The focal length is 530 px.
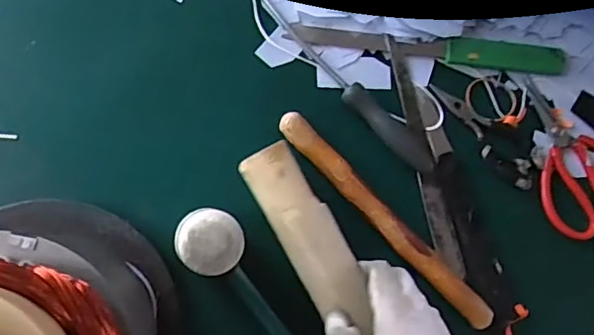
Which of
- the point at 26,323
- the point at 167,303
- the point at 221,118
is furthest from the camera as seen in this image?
the point at 221,118

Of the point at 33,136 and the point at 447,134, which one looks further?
the point at 447,134

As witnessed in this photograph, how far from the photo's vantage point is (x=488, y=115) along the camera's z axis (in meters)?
0.49

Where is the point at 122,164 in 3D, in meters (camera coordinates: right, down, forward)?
(-0.148, -0.003, 0.448)

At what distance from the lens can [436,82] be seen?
49.5 cm

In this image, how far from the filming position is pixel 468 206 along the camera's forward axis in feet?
1.55

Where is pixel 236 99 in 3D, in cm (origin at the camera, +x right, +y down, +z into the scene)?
(-5.4, -6.0, 46.7)

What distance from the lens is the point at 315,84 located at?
1.567 ft

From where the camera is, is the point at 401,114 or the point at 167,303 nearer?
the point at 167,303

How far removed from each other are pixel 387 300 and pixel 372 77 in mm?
203

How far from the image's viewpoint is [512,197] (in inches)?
19.05

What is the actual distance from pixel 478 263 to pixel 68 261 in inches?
13.30

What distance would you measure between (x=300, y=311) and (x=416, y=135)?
0.19 m

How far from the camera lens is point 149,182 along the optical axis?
44.9 cm

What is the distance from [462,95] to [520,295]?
188 millimetres

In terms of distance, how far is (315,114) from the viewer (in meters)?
0.47

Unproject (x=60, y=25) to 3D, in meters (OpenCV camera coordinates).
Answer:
(-0.201, -0.120, 0.450)

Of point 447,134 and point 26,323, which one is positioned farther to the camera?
point 447,134

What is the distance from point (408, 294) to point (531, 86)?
0.25 m

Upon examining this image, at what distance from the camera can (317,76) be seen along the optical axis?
0.48m

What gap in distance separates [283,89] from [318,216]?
125mm

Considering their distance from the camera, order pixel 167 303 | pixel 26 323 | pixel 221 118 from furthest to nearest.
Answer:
1. pixel 221 118
2. pixel 167 303
3. pixel 26 323

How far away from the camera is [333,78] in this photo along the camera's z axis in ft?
1.57
